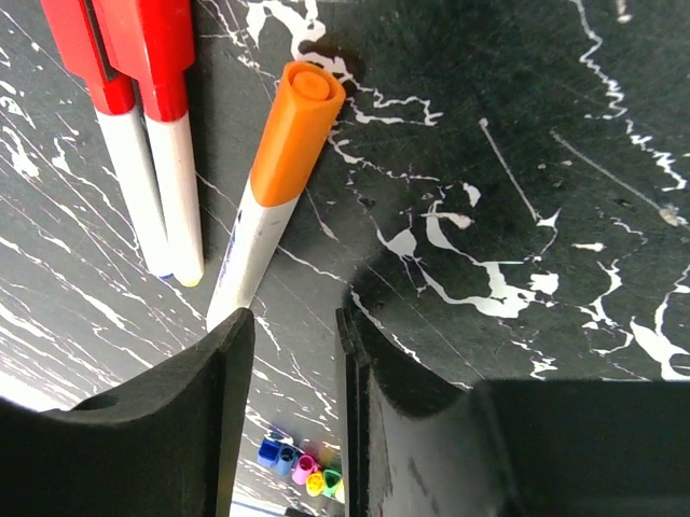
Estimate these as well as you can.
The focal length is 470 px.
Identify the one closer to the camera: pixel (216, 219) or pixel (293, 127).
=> pixel (293, 127)
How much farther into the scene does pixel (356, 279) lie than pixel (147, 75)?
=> roughly 5.0 centimetres
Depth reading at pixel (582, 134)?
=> roughly 8.1 centimetres
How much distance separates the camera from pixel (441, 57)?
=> roughly 7.8 centimetres
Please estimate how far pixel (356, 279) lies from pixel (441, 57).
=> roughly 7.0 centimetres
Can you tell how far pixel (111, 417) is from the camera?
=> roughly 6.2 centimetres
